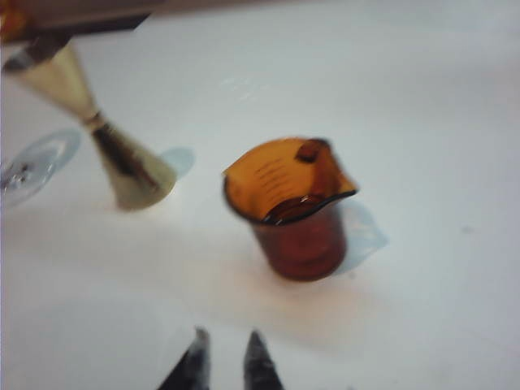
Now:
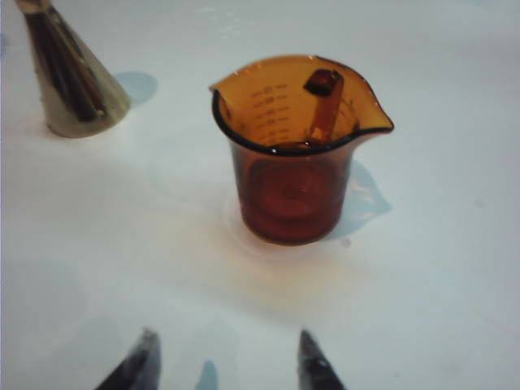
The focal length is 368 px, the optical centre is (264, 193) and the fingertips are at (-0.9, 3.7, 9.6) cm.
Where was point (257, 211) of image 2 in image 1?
[276, 259]
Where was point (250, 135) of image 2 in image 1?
[261, 200]
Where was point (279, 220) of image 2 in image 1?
[293, 264]
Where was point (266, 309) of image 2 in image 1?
[290, 335]
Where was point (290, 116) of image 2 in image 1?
[291, 179]
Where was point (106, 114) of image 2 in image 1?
[159, 188]
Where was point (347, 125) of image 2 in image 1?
[332, 183]
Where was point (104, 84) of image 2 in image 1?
[153, 166]
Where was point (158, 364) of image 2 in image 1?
[210, 363]
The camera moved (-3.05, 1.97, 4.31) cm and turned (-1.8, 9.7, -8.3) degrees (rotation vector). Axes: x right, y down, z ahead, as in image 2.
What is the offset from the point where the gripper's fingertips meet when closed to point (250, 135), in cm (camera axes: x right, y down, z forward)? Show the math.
Match in image 1: (261, 200)
Lens distortion: small
Corrected for the turn = (261, 200) rotated by (1.8, -9.7, 8.3) degrees = (198, 183)
Parallax in x = 198 − 250 = -52 px
Pixels from centre = 198 − 264 = -66 px
Depth = (focal length × move right − pixels from centre × move ahead) / parallax = (368 × (-3.05) − (-66) × 4.31) / (-52) = (-1122.4 − (-284.46)) / (-52) = -837.94 / (-52) = 16.1 cm
Right of the camera = (x − centre x) × depth / focal length = (250 − 264) × 16.1 / 368 = -0.6 cm
Down from the camera = (y − centre y) × depth / focal length = (135 − 193) × 16.1 / 368 = -2.5 cm
From the fingertips = (right, down, depth) − fingertips = (-0.6, -2.5, 16.1) − (-0.9, 3.7, 9.6) = (0.3, -6.2, 6.5) cm
Between the fingers? no
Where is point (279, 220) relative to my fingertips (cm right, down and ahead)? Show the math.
Match in image 1: (293, 264)
Lens distortion: small
Corrected for the turn = (293, 264) rotated by (1.8, -9.7, 8.3) degrees = (221, 251)
Parallax in x = 221 − 279 = -58 px
Pixels from centre = 221 − 264 = -43 px
Depth = (focal length × move right − pixels from centre × move ahead) / parallax = (368 × (-3.05) − (-43) × 4.31) / (-58) = (-1122.4 − (-185.33)) / (-58) = -937.07 / (-58) = 16.2 cm
Right of the camera = (x − centre x) × depth / focal length = (279 − 264) × 16.2 / 368 = 0.7 cm
Down from the camera = (y − centre y) × depth / focal length = (220 − 193) × 16.2 / 368 = 1.2 cm
From the fingertips = (right, down, depth) − fingertips = (0.7, 1.2, 16.2) − (-0.9, 3.7, 9.6) = (1.6, -2.5, 6.6) cm
Between the fingers? no
